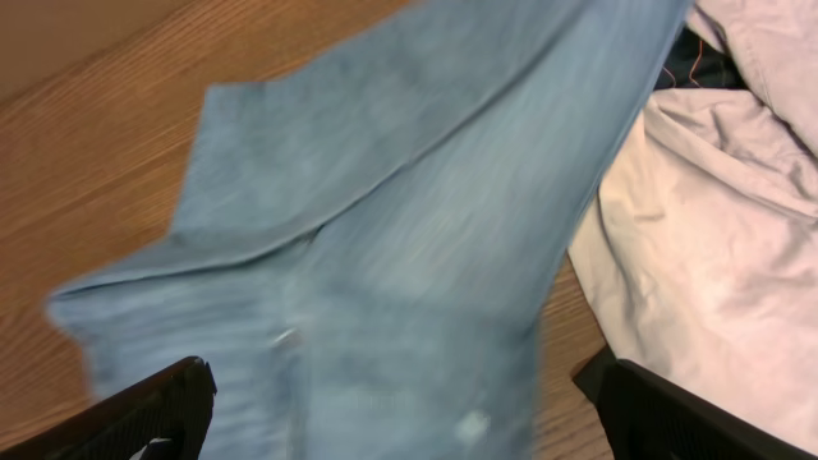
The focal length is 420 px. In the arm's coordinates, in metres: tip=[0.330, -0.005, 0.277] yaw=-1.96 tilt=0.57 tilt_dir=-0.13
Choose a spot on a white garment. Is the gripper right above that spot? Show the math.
White garment: pixel (694, 251)
Going straight down, the gripper lands at: (458, 306)
Error right in the picture: about 0.183 m
Error up in the picture: about 0.046 m
Picture right, in the arm's axes = (cos(yaw), sin(yaw)) = (cos(-1.96), sin(-1.96)) = (-0.379, -0.925)
Picture up, in the arm's axes = (-sin(yaw), cos(yaw)) = (0.925, -0.379)
Move = error right * picture right + error up * picture up = 0.183 * (-0.379, -0.925) + 0.046 * (0.925, -0.379) = (-0.027, -0.187) m
New position = tip + move = (0.330, -0.005) + (-0.027, -0.187) = (0.303, -0.192) m
Length of the move = sqrt((-0.027)^2 + (-0.187)^2) = 0.189 m
Lined up (within 0.02 m)? 0.189 >= 0.02, so no
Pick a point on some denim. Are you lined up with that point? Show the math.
Denim: pixel (348, 272)
Going straight down, the gripper lands at: (458, 306)
Error right in the picture: about -0.101 m
Error up in the picture: about 0.029 m
Picture right, in the arm's axes = (cos(yaw), sin(yaw)) = (cos(-1.96), sin(-1.96)) = (-0.379, -0.925)
Picture up, in the arm's axes = (-sin(yaw), cos(yaw)) = (0.925, -0.379)
Move = error right * picture right + error up * picture up = -0.101 * (-0.379, -0.925) + 0.029 * (0.925, -0.379) = (0.065, 0.082) m
New position = tip + move = (0.330, -0.005) + (0.065, 0.082) = (0.395, 0.077) m
Length of the move = sqrt(0.065^2 + 0.082^2) = 0.105 m
Lined up (within 0.02 m)? 0.105 >= 0.02, so no
